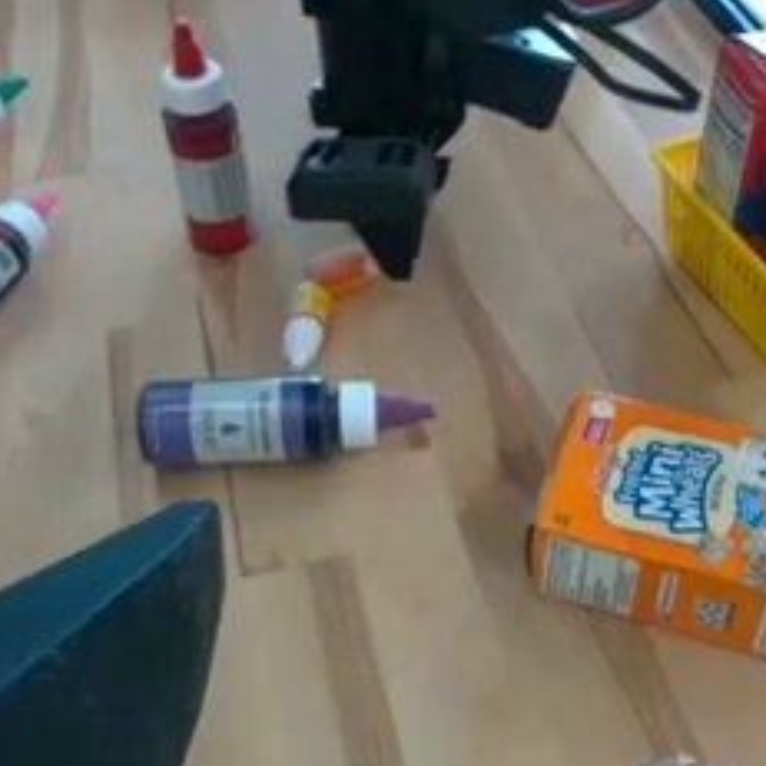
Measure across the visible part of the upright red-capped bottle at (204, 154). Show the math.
True size ≈ 11.8 cm
Edges: (184, 19), (220, 256)
Size in pixels = √((220 - 184)² + (256 - 19)²) = 240 px
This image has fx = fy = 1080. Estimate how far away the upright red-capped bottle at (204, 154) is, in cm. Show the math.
Distance from the camera = focal length · true size / size in pixels = 1080 · 11.8 / 240 = 53.1 cm
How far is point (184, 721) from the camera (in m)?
0.096
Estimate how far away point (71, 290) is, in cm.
53.1
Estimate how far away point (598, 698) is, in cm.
39.1
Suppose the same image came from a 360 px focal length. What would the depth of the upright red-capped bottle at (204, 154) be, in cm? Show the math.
Distance from the camera = focal length · true size / size in pixels = 360 · 11.8 / 240 = 17.7 cm
